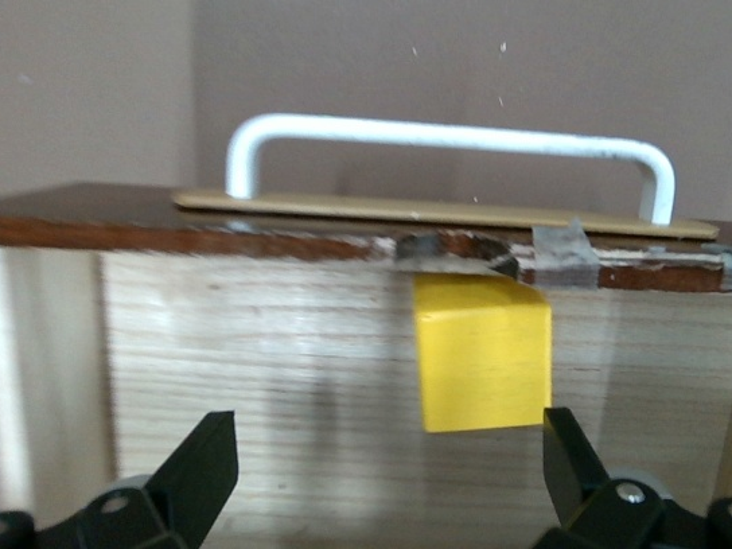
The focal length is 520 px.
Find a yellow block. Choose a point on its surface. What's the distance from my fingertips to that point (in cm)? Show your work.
Where the fingertips would meet: at (389, 417), depth ≈ 16.4 cm
Yellow block: at (485, 351), depth ≈ 18.8 cm
Forward = object depth - fingertip depth = 18.8 - 16.4 = 2.4 cm
Right of the fingertips ≈ 3.3 cm
Down from the fingertips ≈ -1.5 cm
Distance = √(forward² + right² + down²) = √(2.4² + 3.3² + (-1.5)²) = 4.3 cm
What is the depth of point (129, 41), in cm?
31.1
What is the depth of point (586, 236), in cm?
16.9
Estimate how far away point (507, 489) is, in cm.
26.2
